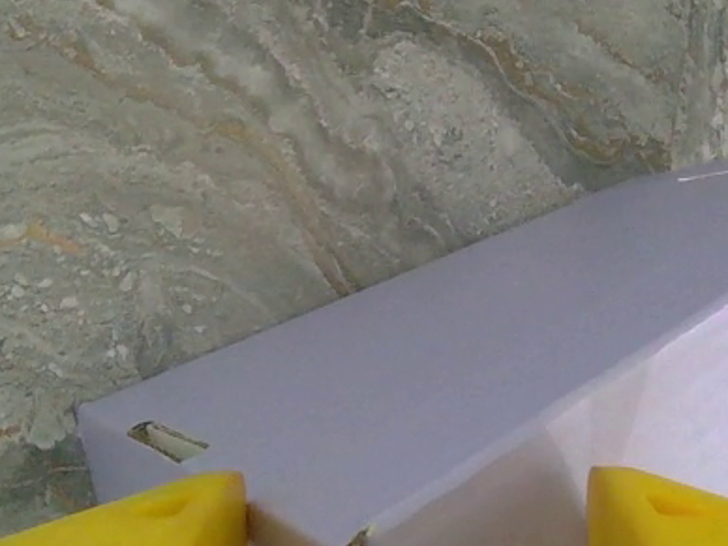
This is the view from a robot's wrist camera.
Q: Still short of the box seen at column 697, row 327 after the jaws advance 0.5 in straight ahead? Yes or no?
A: Yes.
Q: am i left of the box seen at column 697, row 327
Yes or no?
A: Yes.
